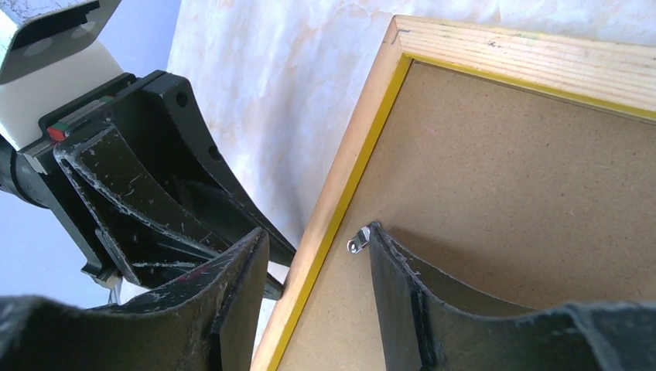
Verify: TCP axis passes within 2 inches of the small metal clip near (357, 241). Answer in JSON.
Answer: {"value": true}
